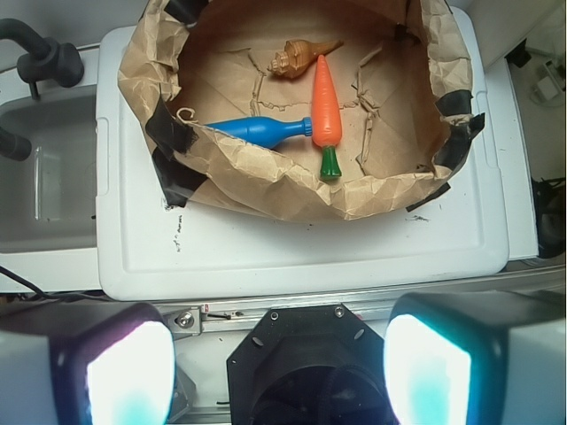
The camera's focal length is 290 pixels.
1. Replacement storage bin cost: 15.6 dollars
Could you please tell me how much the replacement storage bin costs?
15.6 dollars
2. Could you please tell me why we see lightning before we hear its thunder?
Light travels much faster through air than sound does.
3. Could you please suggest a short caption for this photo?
Items in an open paper bag
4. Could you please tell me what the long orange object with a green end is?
It looks like a toy carrot.
5. Pixel (341, 329): more than 100 mm from the lens or not? Reply YES or NO.
YES
6. Could you estimate how far the white plastic lid located at (292, 257) is from the camera? Roughly is fine.
272 mm
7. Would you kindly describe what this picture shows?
A robot's gripper is above a white plastic surface holding an open brown paper bag with a few colourful items inside, beside a grey sink.
